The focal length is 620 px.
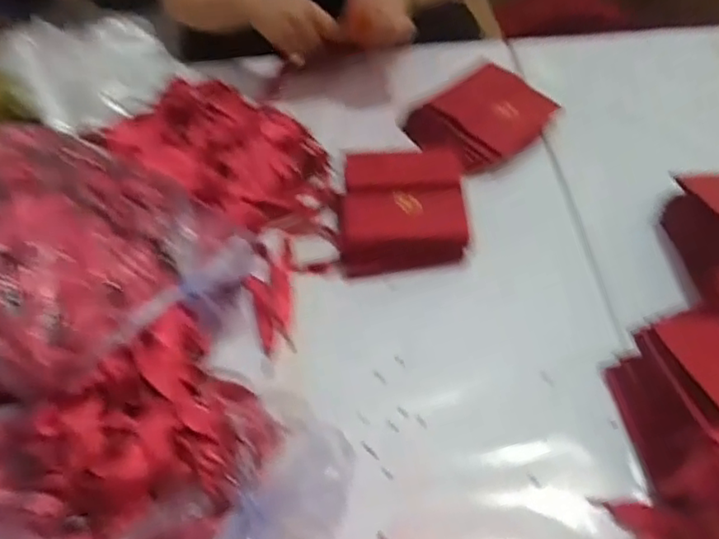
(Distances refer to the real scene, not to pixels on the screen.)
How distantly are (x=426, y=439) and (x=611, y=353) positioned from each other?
206mm

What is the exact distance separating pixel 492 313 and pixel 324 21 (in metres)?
0.494

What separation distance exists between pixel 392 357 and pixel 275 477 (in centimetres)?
17.4

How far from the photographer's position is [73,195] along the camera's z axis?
61.9 centimetres

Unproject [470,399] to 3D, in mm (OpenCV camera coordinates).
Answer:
(110, 128, 604)

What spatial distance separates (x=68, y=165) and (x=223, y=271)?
0.184m

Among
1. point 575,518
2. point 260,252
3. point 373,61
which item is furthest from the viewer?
point 373,61

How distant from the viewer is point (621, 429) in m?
0.563

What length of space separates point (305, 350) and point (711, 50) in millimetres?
789

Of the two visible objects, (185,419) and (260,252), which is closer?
(185,419)

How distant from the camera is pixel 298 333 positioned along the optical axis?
668mm

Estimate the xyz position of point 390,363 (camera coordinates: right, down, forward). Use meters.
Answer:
(0.032, 0.096, 0.636)

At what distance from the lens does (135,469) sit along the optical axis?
50.3cm

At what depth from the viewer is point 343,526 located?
1.745 ft

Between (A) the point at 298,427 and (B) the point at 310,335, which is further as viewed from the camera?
(B) the point at 310,335

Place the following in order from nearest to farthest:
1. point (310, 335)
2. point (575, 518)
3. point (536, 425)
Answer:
1. point (575, 518)
2. point (536, 425)
3. point (310, 335)

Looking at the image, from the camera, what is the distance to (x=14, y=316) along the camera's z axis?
1.825 ft

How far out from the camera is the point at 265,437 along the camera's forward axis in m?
0.560

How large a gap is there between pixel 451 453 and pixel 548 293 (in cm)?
19.9

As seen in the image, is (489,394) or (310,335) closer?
(489,394)

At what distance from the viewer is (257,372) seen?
0.633m

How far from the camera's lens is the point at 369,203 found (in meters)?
0.708

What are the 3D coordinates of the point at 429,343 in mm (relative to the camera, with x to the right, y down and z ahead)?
(73, 77, 644)
